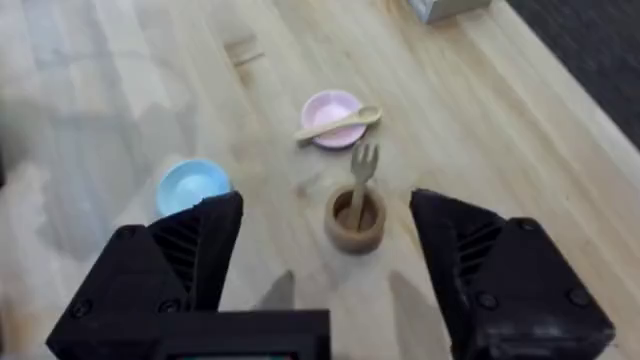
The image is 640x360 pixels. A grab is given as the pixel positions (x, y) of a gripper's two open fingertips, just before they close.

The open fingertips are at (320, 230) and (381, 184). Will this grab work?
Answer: Yes

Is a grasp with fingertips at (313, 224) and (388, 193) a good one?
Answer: Yes

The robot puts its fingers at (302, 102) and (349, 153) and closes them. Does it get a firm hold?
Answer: Yes

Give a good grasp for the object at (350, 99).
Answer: [[334, 90], [350, 152]]

